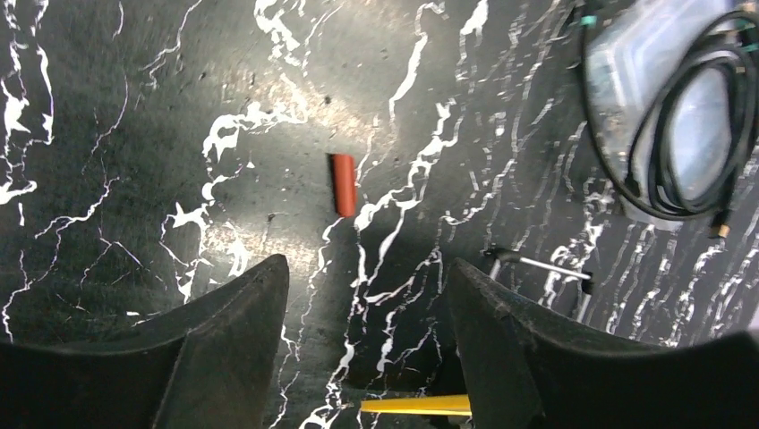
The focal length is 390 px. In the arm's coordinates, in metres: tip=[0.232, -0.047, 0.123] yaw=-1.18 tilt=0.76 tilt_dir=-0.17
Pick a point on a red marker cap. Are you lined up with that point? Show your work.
Red marker cap: pixel (344, 184)
Where the gripper would land if lowered straight down: (288, 207)
Error right in the image ≈ 0.034 m
Error up in the image ≈ 0.013 m
Image right, in the arm's axes = (cos(yaw), sin(yaw)) = (cos(-1.18), sin(-1.18)) = (0.381, -0.925)
Image up, in the arm's axes = (-sin(yaw), cos(yaw)) = (0.925, 0.381)
Move = error right × image right + error up × image up = 0.034 × (0.381, -0.925) + 0.013 × (0.925, 0.381) = (0.025, -0.026) m
New position = tip + move = (0.232, -0.047) + (0.025, -0.026) = (0.257, -0.073) m
Distance to move = √(0.025² + (-0.026)²) = 0.036 m
Lined up (within 0.02 m)? 0.036 ≥ 0.02, so no
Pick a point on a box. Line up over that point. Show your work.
Box: pixel (680, 107)
Where the gripper would land if lowered straight down: (288, 207)
Error right in the image ≈ 0.337 m
Error up in the image ≈ 0.065 m
Image right, in the arm's axes = (cos(yaw), sin(yaw)) = (cos(-1.18), sin(-1.18)) = (0.381, -0.925)
Image up, in the arm's axes = (-sin(yaw), cos(yaw)) = (0.925, 0.381)
Move = error right × image right + error up × image up = 0.337 × (0.381, -0.925) + 0.065 × (0.925, 0.381) = (0.189, -0.287) m
New position = tip + move = (0.232, -0.047) + (0.189, -0.287) = (0.421, -0.334) m
Distance to move = √(0.189² + (-0.287)²) = 0.344 m
Lined up already (within 0.02 m)? 0.344 ≥ 0.02, so no
